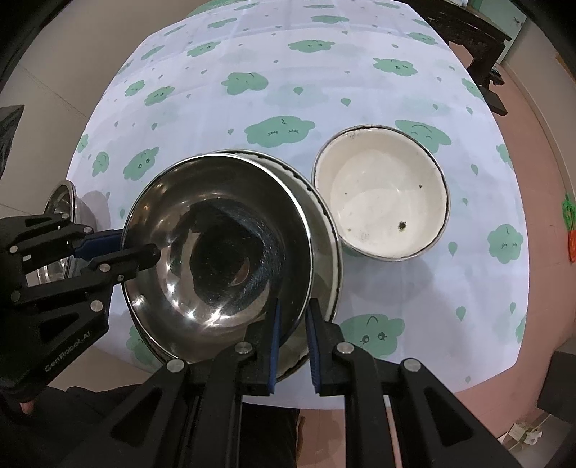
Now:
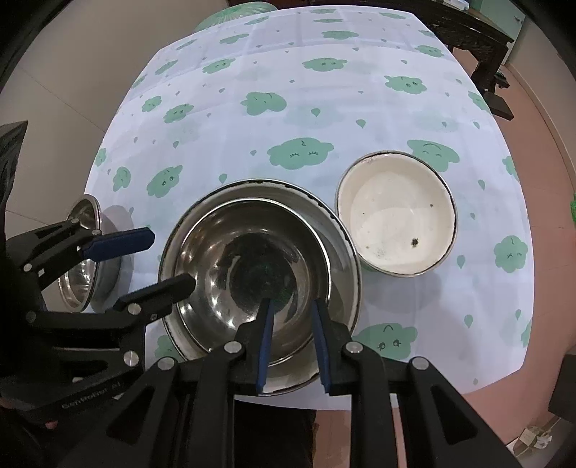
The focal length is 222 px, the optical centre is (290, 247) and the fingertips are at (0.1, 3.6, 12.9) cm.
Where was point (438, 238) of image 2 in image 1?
[428, 221]
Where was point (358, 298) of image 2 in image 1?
[337, 282]
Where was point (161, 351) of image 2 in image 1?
[133, 341]
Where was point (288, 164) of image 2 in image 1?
[265, 142]
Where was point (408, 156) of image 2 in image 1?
[395, 132]
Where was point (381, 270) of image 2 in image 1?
[363, 253]
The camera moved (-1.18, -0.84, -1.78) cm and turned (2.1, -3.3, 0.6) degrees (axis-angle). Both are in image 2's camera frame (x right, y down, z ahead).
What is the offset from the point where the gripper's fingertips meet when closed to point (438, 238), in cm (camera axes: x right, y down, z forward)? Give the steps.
In image 1: (428, 221)
Lens distortion: too large to triangulate
Estimated depth ≈ 17.0 cm
Right of the camera ≈ 13.6 cm
Down from the camera ≈ -0.8 cm
From the fingertips = (right, down, depth) − fingertips = (13.6, -0.8, 17.0) − (0.1, 3.6, 12.9) = (13.5, -4.4, 4.1) cm
Between the fingers? no
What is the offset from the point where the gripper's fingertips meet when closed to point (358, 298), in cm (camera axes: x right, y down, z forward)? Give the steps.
In image 1: (337, 282)
Lens distortion: too large to triangulate
Estimated depth ≈ 13.4 cm
Right of the camera ≈ 4.3 cm
Down from the camera ≈ 3.2 cm
From the fingertips = (right, down, depth) − fingertips = (4.3, 3.2, 13.4) − (0.1, 3.6, 12.9) = (4.2, -0.4, 0.5) cm
Between the fingers? maybe
